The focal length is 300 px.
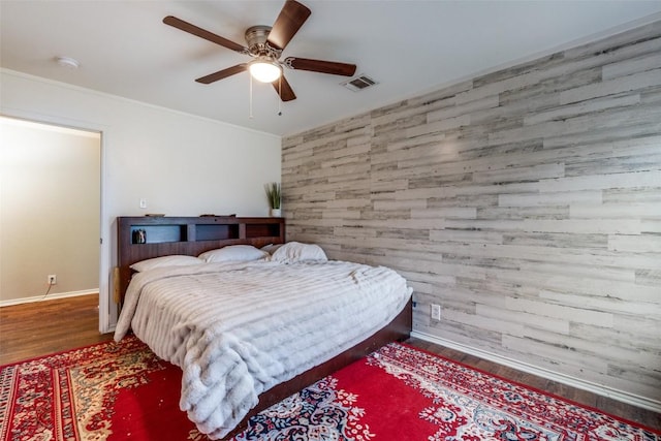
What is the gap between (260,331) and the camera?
67.3 inches

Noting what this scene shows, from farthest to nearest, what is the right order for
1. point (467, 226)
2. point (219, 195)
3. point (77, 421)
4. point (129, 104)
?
point (219, 195) > point (129, 104) > point (467, 226) > point (77, 421)

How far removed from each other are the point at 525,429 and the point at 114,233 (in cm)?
387

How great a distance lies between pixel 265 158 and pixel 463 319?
3.38 metres

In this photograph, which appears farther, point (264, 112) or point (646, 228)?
point (264, 112)

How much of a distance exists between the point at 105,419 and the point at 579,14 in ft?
12.5

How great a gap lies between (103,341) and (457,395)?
3146mm

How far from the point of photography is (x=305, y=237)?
4312 mm

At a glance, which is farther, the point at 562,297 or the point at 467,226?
the point at 467,226

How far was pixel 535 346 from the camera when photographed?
7.67ft

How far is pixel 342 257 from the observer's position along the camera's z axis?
3.80m

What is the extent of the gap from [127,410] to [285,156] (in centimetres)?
360

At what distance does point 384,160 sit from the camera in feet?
11.0

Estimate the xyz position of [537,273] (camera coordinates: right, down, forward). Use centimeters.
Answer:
(160, 41, 233)

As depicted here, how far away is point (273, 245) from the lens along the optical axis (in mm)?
4281

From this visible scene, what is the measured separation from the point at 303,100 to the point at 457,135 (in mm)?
1639

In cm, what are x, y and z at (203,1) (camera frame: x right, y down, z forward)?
(-76, -131, 181)

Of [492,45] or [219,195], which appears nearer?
[492,45]

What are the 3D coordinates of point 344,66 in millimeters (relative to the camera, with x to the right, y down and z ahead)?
(98, -1078, 2111)

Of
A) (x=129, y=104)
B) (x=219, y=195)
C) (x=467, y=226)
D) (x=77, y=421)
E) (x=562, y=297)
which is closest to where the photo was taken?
(x=77, y=421)

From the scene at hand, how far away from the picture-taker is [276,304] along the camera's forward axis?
1919 millimetres

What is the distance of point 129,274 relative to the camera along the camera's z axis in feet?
10.3

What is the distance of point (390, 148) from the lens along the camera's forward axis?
3.31 meters
